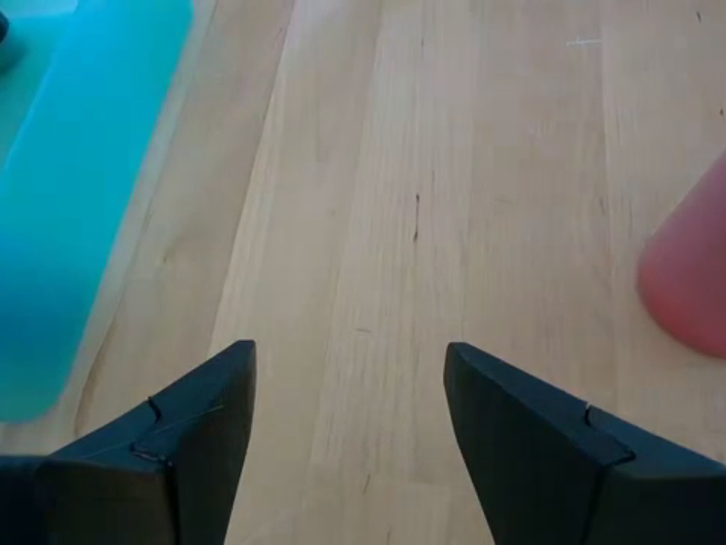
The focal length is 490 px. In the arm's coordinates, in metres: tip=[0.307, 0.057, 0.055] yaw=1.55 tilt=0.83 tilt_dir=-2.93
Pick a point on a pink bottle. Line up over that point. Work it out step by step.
Pink bottle: pixel (711, 265)
Spot straight below the gripper: (381, 414)
Error right in the picture ≈ 0.089 m
Error up in the picture ≈ 0.027 m
Picture right, in the arm's axes = (cos(yaw), sin(yaw)) = (cos(1.55), sin(1.55)) = (0.021, 1.000)
Picture up, in the arm's axes = (-sin(yaw), cos(yaw)) = (-1.000, 0.021)
Move = error right × picture right + error up × picture up = 0.089 × (0.021, 1.000) + 0.027 × (-1.000, 0.021) = (-0.025, 0.090) m
Goal = tip + move = (0.307, 0.057) + (-0.025, 0.090) = (0.282, 0.147) m
Distance to move = √((-0.025)² + 0.090²) = 0.093 m
Lined up already (within 0.02 m)? 0.093 ≥ 0.02, so no
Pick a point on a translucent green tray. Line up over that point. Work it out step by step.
Translucent green tray: pixel (29, 159)
Spot straight below the gripper: (381, 414)
Error right in the picture ≈ -0.109 m
Error up in the picture ≈ 0.079 m
Picture right, in the arm's axes = (cos(yaw), sin(yaw)) = (cos(1.55), sin(1.55)) = (0.021, 1.000)
Picture up, in the arm's axes = (-sin(yaw), cos(yaw)) = (-1.000, 0.021)
Move = error right × picture right + error up × picture up = -0.109 × (0.021, 1.000) + 0.079 × (-1.000, 0.021) = (-0.081, -0.107) m
Goal = tip + move = (0.307, 0.057) + (-0.081, -0.107) = (0.226, -0.050) m
Distance to move = √((-0.081)² + (-0.107)²) = 0.134 m
Lined up already (within 0.02 m)? 0.134 ≥ 0.02, so no
